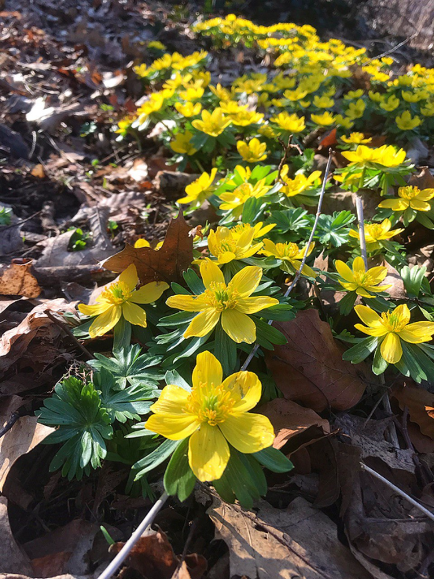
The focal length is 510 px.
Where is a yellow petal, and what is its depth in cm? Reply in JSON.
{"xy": [208, 453], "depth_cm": 13.2}
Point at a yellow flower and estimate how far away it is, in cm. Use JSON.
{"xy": [213, 417], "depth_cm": 13.7}
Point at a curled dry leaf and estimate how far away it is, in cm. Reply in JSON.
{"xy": [316, 366], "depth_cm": 17.2}
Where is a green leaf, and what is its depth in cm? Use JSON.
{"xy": [129, 367], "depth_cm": 16.7}
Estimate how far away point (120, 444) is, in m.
0.16
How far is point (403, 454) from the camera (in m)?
0.16
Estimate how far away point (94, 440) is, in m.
0.15
